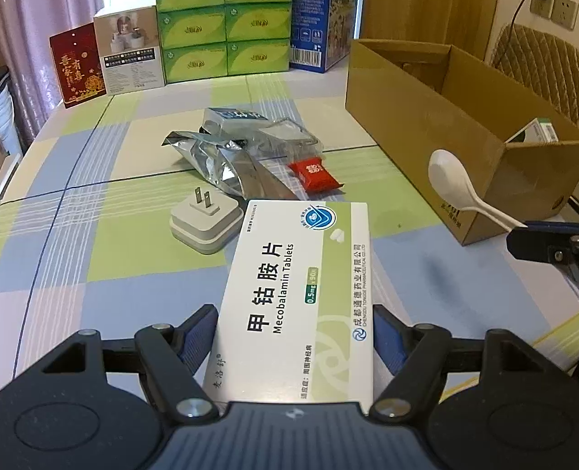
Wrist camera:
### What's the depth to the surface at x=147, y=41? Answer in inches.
Its depth is about 21.3 inches.

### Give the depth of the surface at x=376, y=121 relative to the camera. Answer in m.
The surface at x=376, y=121 sits about 0.461 meters away.

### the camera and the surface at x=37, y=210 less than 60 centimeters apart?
Yes

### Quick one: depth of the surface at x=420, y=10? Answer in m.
0.743 meters or so.

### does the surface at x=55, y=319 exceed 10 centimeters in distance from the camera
Yes

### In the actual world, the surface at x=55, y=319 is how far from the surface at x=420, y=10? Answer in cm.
About 103.4 centimeters.

